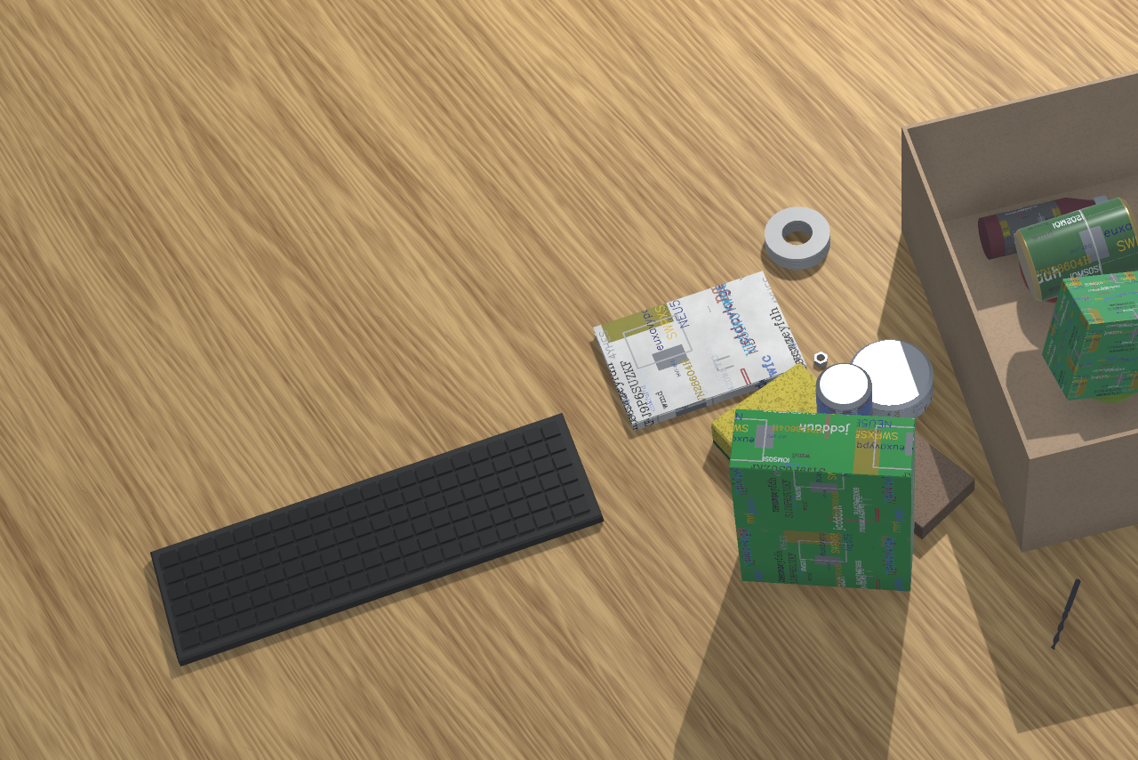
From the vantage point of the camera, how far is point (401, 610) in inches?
90.59

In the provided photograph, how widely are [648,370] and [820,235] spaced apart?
9.33 inches

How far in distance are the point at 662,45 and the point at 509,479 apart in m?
0.59

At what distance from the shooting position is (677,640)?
2.25m

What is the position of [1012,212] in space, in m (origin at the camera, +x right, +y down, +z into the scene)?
(0.453, -0.171, 2.423)

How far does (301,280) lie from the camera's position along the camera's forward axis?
8.325ft

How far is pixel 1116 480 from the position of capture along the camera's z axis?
218.1 centimetres

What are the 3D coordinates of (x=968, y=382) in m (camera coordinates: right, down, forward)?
(0.390, 0.002, 2.315)

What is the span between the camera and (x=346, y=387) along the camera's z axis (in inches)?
96.61

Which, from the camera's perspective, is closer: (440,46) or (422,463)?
(422,463)

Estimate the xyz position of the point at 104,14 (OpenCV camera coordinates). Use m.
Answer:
(-0.546, -0.429, 2.788)

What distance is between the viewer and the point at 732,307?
7.997 ft

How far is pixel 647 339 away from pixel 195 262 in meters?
0.51

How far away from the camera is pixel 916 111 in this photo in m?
2.57

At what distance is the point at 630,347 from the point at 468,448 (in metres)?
0.20

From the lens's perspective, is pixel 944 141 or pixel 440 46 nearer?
pixel 944 141

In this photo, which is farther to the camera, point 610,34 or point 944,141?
point 610,34

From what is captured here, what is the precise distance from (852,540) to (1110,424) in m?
0.32

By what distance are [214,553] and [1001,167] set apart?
886 mm

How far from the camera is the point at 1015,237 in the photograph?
230.9 cm

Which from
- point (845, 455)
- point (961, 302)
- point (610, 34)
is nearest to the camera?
point (845, 455)

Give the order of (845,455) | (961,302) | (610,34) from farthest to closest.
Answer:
1. (610,34)
2. (961,302)
3. (845,455)

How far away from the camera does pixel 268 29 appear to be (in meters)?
2.75
